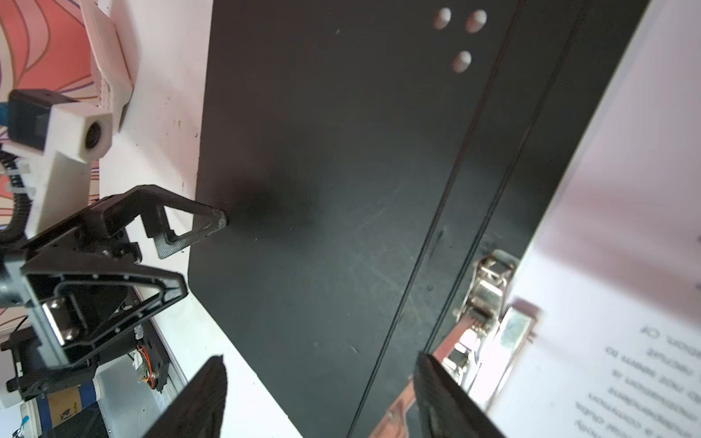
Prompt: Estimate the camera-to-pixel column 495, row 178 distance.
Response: 13.7 cm

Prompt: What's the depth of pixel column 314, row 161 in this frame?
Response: 19.5 cm

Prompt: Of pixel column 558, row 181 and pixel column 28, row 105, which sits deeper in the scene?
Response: pixel column 28, row 105

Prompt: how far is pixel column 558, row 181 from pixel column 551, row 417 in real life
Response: 9.3 cm

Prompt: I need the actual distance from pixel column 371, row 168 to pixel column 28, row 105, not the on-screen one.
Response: 21.4 cm

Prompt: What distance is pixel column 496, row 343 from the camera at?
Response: 14.7 cm

